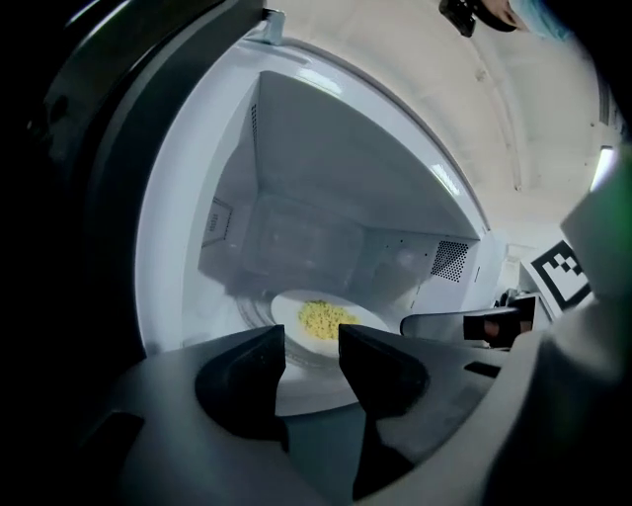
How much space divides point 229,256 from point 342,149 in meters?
0.238

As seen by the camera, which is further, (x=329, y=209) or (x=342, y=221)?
(x=342, y=221)

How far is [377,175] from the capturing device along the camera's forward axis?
120 millimetres

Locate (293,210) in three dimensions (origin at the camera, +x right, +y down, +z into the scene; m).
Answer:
(-0.048, -0.091, 0.320)

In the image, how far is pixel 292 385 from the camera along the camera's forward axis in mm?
92

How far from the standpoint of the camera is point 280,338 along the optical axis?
0.086 m

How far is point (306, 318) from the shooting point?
0.509 ft

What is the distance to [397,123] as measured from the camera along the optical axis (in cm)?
6.7

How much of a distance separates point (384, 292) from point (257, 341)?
282 millimetres

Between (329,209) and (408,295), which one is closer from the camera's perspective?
(408,295)

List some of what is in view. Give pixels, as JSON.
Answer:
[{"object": "yellow food", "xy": [324, 316]}]

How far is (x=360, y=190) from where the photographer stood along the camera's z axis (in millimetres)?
167

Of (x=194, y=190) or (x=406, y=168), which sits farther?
(x=406, y=168)

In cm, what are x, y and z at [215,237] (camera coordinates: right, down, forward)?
(-13.1, -1.9, 17.4)

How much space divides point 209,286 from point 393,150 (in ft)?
0.669

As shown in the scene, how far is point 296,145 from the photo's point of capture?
0.347ft

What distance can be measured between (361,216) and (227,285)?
10.56 inches

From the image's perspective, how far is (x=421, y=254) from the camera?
230mm
